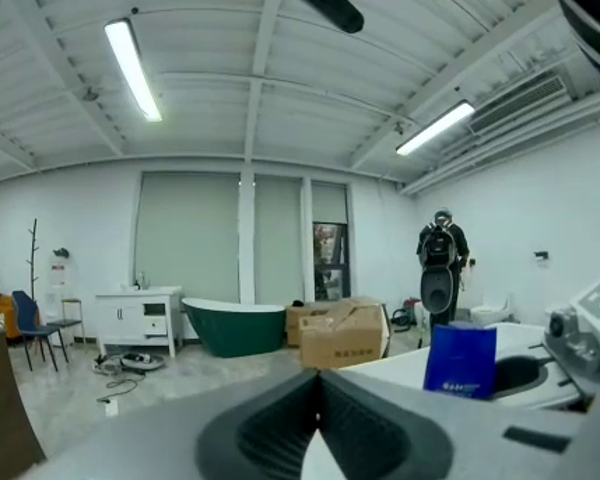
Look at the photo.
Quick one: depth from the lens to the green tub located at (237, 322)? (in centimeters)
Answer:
~221.3 centimeters
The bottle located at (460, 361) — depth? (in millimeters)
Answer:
~116 millimeters
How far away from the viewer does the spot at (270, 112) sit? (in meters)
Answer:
~2.475 meters
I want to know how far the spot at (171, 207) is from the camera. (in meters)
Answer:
~3.014 meters
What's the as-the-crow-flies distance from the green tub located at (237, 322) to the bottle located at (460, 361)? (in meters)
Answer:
~2.403 meters
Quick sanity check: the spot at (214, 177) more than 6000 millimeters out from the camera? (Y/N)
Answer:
N
